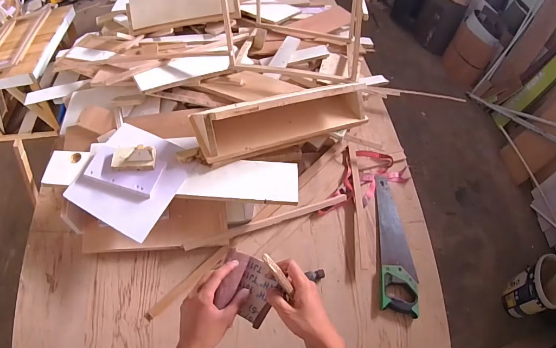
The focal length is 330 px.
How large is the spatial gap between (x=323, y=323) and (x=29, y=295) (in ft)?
2.622

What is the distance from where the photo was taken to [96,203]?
725mm

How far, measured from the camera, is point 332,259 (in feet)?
2.871

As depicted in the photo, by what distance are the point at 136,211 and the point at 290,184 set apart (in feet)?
1.246

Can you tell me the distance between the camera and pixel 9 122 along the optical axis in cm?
178.4

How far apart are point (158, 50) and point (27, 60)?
3.290ft

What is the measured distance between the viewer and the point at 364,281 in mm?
847

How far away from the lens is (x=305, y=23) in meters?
1.365

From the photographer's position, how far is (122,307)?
0.729 metres

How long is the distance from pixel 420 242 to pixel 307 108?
52.1 centimetres

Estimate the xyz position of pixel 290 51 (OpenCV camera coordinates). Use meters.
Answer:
(0.054, -0.452, 1.177)

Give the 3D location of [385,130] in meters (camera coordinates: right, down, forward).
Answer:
(0.387, -0.155, 1.148)

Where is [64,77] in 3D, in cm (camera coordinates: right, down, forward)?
(-88.1, -41.7, 114.6)

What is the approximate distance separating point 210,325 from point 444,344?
0.693 meters

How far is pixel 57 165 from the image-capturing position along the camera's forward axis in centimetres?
78.9

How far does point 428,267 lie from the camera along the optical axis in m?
0.875

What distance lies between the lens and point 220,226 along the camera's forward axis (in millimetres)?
866

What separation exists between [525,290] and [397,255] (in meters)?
1.309
